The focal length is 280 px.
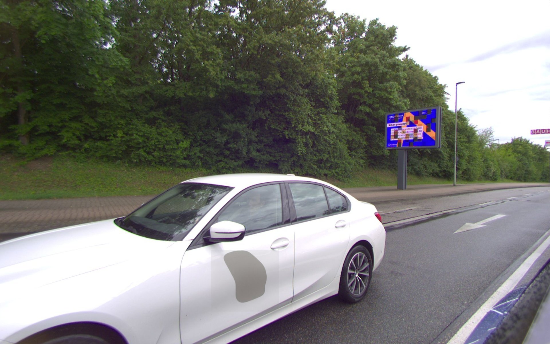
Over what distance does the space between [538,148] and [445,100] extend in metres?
60.8

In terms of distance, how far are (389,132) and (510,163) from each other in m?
50.2

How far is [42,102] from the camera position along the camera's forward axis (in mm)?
13457

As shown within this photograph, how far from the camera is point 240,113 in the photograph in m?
17.6

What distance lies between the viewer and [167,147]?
15.5m

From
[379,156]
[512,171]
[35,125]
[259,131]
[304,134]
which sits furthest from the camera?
[512,171]

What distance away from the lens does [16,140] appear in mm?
13378

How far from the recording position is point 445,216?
9.64m

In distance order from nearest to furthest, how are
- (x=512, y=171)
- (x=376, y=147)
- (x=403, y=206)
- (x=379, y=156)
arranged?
(x=403, y=206)
(x=376, y=147)
(x=379, y=156)
(x=512, y=171)

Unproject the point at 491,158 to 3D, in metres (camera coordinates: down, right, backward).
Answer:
(-1.65, 36.98, -47.64)

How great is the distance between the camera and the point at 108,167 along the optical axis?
1486cm

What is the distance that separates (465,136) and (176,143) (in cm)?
3917

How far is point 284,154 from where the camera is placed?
19901 mm

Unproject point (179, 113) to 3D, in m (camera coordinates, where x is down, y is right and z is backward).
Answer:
(-3.41, -5.86, -18.08)

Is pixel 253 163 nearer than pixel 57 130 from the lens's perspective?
No

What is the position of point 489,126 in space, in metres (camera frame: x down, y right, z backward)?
(-6.73, 35.94, -46.90)

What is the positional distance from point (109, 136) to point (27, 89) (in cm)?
447

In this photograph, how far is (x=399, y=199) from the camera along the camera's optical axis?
48.0 feet

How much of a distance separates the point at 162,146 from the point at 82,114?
160 inches

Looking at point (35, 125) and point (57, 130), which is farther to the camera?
point (57, 130)

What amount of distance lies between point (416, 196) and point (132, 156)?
1559 cm

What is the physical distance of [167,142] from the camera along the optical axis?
619 inches
